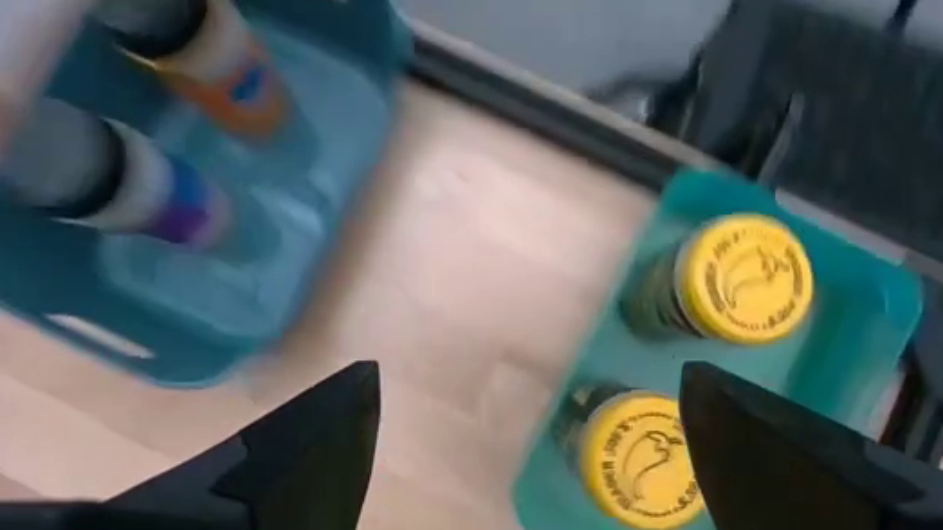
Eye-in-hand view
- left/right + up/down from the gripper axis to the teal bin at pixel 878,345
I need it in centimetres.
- Right by 17.9 centimetres and down by 6.9 centimetres
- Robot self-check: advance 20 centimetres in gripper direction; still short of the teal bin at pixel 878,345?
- No
